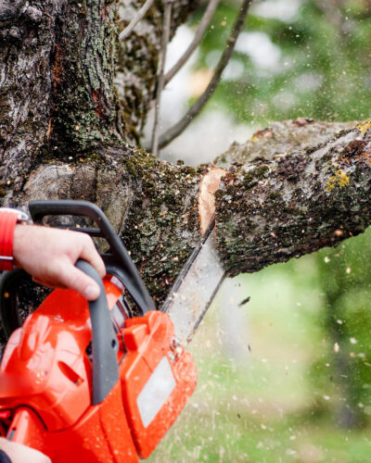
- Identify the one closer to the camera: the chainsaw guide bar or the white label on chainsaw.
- The white label on chainsaw is closer.
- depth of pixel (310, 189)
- It's about 753 mm away.
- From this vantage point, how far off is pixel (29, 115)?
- I'd say 774 mm.
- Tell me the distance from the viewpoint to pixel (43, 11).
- It's about 752 mm away.
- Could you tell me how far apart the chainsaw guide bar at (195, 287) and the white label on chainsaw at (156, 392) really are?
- Around 179 mm, point to point.
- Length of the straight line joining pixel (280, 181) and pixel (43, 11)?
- Around 337 mm.
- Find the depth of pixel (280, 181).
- It's about 779 mm away.
